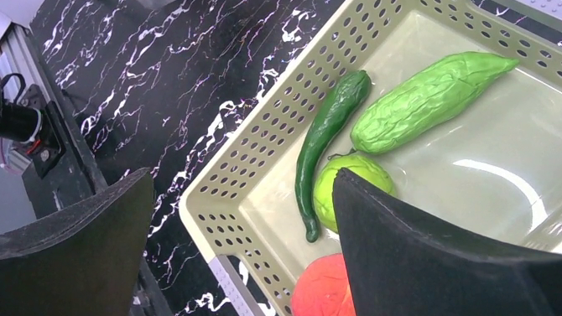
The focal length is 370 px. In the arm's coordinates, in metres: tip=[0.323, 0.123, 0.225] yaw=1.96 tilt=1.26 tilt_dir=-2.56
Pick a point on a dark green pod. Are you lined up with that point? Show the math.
Dark green pod: pixel (327, 132)
Spot straight below the gripper: (366, 214)
Offset right in the picture: about -0.020 m
Offset up in the picture: about 0.072 m
Picture right, in the arm's axes = (cos(yaw), sin(yaw)) = (cos(1.96), sin(1.96)) = (-0.379, 0.925)
Picture up, in the arm's axes = (-sin(yaw), cos(yaw)) = (-0.925, -0.379)
Move = offset right * picture right + offset up * picture up = -0.020 * (-0.379, 0.925) + 0.072 * (-0.925, -0.379) = (-0.059, -0.046) m
New position = tip + move = (0.323, 0.123) + (-0.059, -0.046) = (0.264, 0.077) m
Length of the move = sqrt((-0.059)^2 + (-0.046)^2) = 0.075 m
Lined up (within 0.02 m)? 0.075 >= 0.02, so no
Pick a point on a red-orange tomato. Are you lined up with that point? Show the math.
Red-orange tomato: pixel (319, 295)
Spot straight below the gripper: (366, 214)
Offset right in the picture: about -0.027 m
Offset up in the picture: about -0.061 m
Picture right, in the arm's axes = (cos(yaw), sin(yaw)) = (cos(1.96), sin(1.96)) = (-0.379, 0.925)
Picture up, in the arm's axes = (-sin(yaw), cos(yaw)) = (-0.925, -0.379)
Move = offset right * picture right + offset up * picture up = -0.027 * (-0.379, 0.925) + (-0.061) * (-0.925, -0.379) = (0.067, -0.002) m
New position = tip + move = (0.323, 0.123) + (0.067, -0.002) = (0.390, 0.121) m
Length of the move = sqrt(0.067^2 + (-0.002)^2) = 0.067 m
Lined up (within 0.02 m)? 0.067 >= 0.02, so no
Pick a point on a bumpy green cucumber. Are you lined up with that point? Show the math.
Bumpy green cucumber: pixel (429, 98)
Spot straight below the gripper: (366, 214)
Offset right in the picture: about 0.067 m
Offset up in the picture: about 0.079 m
Picture right, in the arm's axes = (cos(yaw), sin(yaw)) = (cos(1.96), sin(1.96)) = (-0.379, 0.925)
Picture up, in the arm's axes = (-sin(yaw), cos(yaw)) = (-0.925, -0.379)
Move = offset right * picture right + offset up * picture up = 0.067 * (-0.379, 0.925) + 0.079 * (-0.925, -0.379) = (-0.098, 0.032) m
New position = tip + move = (0.323, 0.123) + (-0.098, 0.032) = (0.225, 0.155) m
Length of the move = sqrt((-0.098)^2 + 0.032^2) = 0.103 m
Lined up (within 0.02 m)? 0.103 >= 0.02, so no
